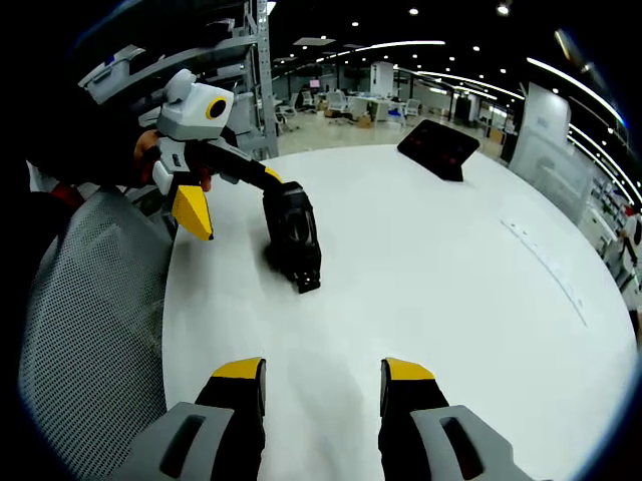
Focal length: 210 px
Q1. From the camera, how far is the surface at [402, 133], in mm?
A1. 3305 mm

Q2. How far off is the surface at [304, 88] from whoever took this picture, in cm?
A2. 451.2 cm

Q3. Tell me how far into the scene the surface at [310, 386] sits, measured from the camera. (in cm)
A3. 14.7 cm

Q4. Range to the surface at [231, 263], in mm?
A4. 241 mm

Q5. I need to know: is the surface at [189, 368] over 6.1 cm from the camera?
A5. yes

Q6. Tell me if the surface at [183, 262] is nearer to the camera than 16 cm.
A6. no

